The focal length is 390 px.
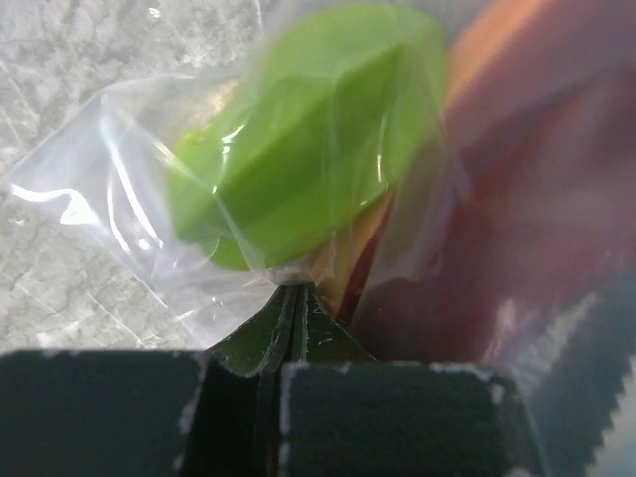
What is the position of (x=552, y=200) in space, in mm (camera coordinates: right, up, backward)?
(104, 18, -170)

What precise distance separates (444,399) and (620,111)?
0.589ft

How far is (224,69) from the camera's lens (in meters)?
0.139

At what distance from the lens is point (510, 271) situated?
18.2 centimetres

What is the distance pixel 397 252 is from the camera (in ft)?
0.567

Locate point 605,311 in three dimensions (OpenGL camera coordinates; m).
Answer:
(0.145, -0.035, -0.193)

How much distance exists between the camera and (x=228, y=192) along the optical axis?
11.5 centimetres

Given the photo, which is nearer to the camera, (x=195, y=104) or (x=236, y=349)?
(x=236, y=349)

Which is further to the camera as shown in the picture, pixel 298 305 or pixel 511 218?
pixel 511 218

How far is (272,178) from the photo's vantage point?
120 mm

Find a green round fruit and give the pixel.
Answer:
(309, 129)

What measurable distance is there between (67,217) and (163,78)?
0.228 feet

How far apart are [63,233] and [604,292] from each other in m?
0.249

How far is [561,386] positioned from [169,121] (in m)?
0.235

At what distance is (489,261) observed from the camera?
0.181 metres

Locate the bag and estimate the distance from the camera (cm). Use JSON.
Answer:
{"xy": [110, 199], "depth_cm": 15.5}

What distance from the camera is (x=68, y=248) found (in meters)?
0.161

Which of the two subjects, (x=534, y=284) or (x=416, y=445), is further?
(x=534, y=284)

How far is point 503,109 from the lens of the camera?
6.12 inches
